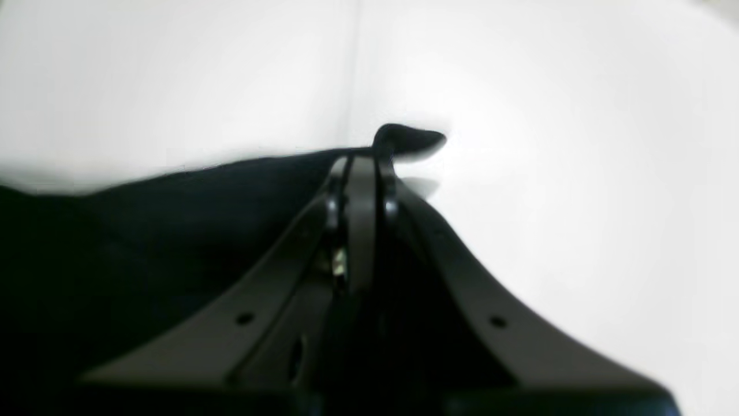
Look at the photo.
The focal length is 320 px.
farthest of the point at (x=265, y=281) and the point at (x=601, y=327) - The point at (x=601, y=327).
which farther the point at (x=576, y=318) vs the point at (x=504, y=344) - The point at (x=576, y=318).
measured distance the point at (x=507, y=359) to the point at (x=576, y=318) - 7.8 inches.
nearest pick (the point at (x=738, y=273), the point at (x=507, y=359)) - The point at (x=507, y=359).
